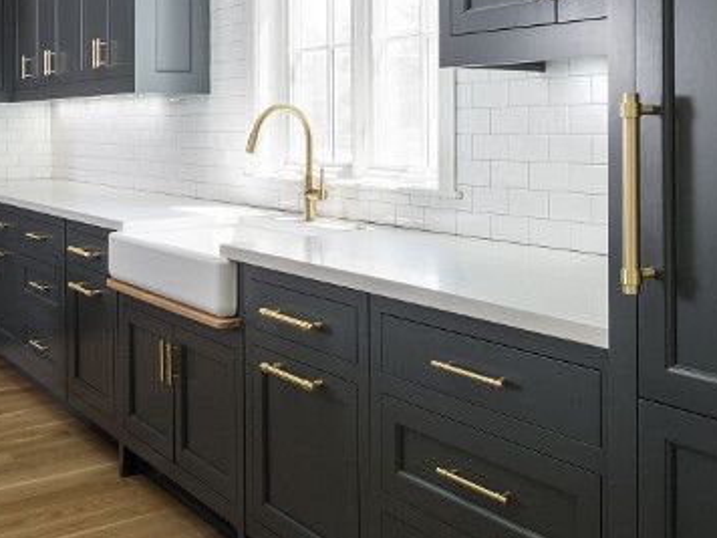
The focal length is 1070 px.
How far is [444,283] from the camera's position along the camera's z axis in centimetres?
221

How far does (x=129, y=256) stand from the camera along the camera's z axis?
356cm

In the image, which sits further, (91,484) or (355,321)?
(91,484)

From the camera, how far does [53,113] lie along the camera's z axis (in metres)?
6.68

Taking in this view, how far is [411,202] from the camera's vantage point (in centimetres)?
345

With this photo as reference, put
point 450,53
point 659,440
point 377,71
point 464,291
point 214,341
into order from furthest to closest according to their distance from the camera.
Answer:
point 377,71 → point 214,341 → point 450,53 → point 464,291 → point 659,440

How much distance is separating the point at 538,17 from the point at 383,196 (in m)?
1.42

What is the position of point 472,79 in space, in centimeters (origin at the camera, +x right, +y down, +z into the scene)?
(33, -55, 308)

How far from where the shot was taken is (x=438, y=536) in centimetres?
219

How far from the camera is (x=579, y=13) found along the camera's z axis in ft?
7.05

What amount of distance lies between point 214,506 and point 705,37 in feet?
7.23

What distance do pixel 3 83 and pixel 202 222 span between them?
295cm

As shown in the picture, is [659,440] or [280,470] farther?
[280,470]

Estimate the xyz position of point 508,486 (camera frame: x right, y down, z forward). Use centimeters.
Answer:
(28, 41, 198)

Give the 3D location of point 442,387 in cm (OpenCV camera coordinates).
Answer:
(17, 24, 213)

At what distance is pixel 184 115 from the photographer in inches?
195

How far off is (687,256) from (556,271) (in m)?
0.91

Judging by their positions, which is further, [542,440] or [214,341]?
[214,341]

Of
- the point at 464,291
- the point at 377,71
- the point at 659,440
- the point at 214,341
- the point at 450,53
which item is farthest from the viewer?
the point at 377,71

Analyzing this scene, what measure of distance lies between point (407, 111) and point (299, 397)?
1.27m

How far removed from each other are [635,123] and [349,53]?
2430 mm

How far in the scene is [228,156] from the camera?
459 centimetres

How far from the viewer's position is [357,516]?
2.46 metres
